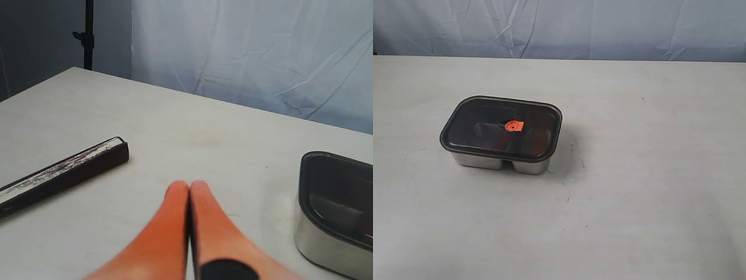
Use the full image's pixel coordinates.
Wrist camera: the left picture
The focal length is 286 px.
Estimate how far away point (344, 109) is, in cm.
73.3
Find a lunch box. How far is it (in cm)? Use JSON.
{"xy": [327, 242], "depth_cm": 30.0}
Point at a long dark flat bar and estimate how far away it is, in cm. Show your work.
Location: (62, 172)
Endpoints: (55, 163), (67, 188)
Span in pixels = sqrt((67 - 55)^2 + (188 - 163)^2) = 28 px
Real span ≈ 3.7 cm
Distance from the camera = focal length * real span / span in pixels = 286 * 3.7 / 28 = 37.8 cm
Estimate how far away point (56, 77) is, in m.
0.679
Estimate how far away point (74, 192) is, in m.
0.377
